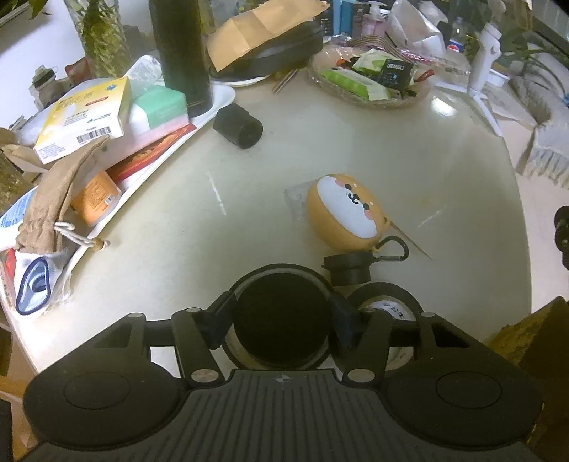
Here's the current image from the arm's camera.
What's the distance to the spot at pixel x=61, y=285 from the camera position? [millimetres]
179
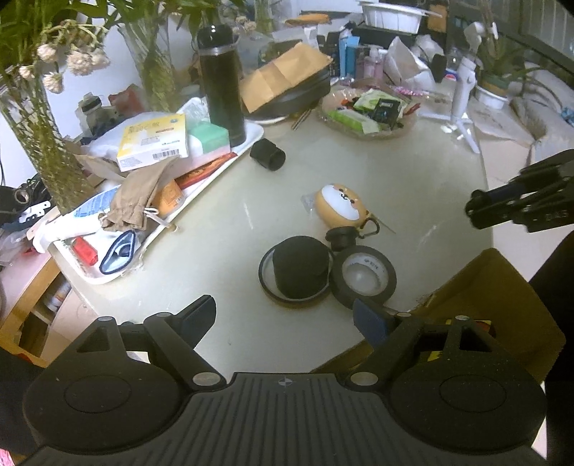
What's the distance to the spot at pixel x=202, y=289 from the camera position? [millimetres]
296
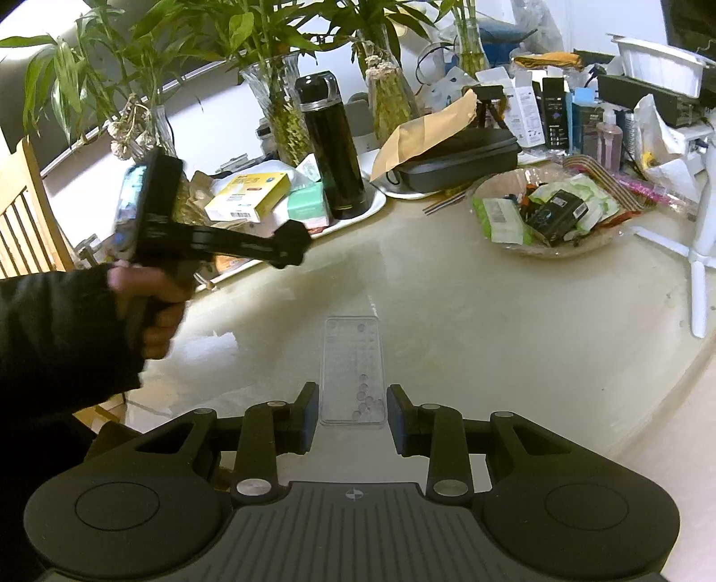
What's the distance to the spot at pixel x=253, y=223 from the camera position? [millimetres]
488
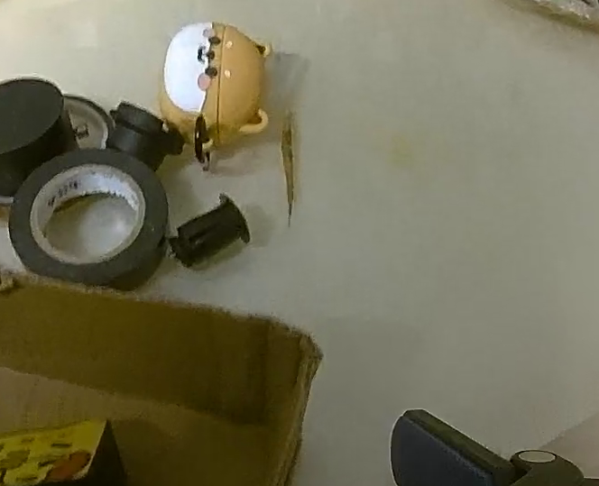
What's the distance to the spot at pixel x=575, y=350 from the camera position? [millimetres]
281
